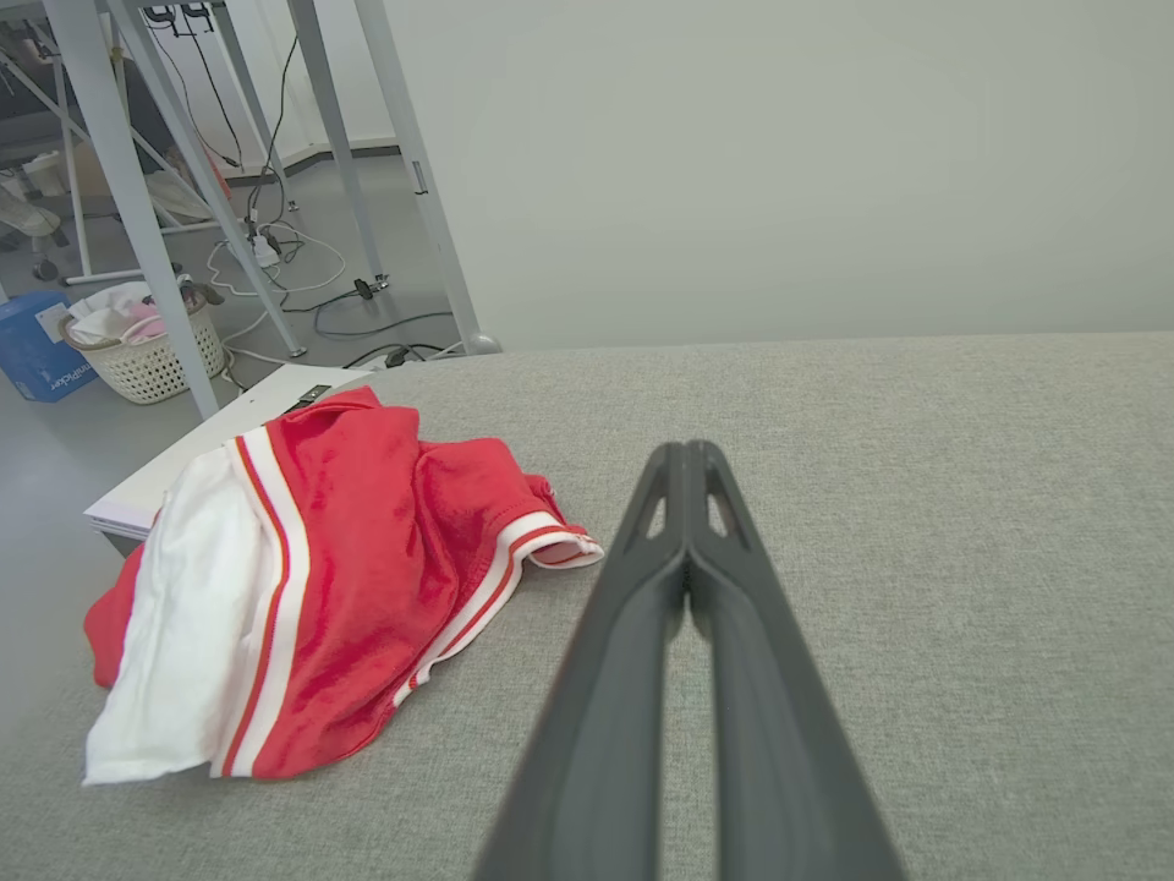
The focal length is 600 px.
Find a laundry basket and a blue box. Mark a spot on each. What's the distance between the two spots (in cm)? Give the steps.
Laundry basket: pixel (138, 368), depth ~ 115.0 cm
Blue box: pixel (45, 368), depth ~ 122.2 cm
Offset in the image plane ~ 28.4 cm
Depth offset = 122.2 - 115.0 = 7.2 cm
Straight-line distance = sqrt(offset in the image plane**2 + depth offset**2) = sqrt(28.4**2 + 7.2**2) = 29.3 cm
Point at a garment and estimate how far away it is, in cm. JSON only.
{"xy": [323, 573], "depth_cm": 25.6}
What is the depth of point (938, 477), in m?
0.313
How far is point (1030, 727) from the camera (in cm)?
21.3
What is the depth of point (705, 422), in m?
0.372
